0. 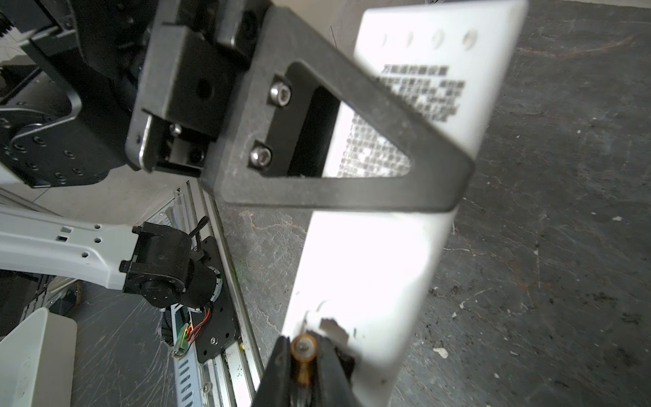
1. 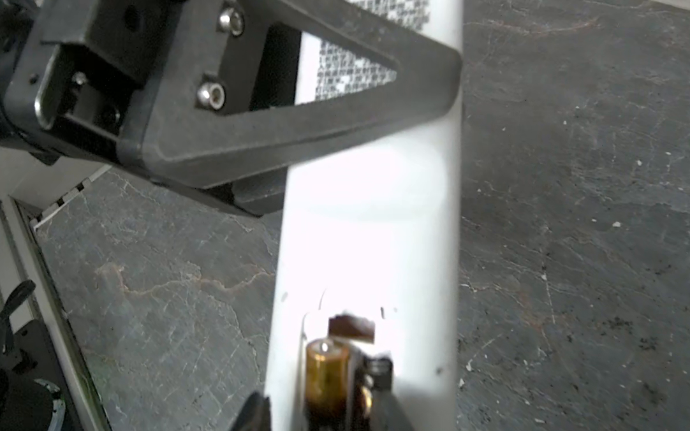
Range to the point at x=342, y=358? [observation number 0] 88 mm
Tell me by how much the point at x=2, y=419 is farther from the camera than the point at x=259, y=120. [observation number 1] 211 mm
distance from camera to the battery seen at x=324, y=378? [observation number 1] 95 mm
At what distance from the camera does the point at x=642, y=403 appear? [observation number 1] 309 mm
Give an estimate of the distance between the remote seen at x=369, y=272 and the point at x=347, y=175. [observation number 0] 33 mm
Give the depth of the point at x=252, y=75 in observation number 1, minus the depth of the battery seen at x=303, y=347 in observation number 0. 40 mm
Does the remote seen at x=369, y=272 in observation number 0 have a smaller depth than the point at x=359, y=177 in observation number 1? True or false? true
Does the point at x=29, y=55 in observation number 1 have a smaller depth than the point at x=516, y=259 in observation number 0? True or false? true
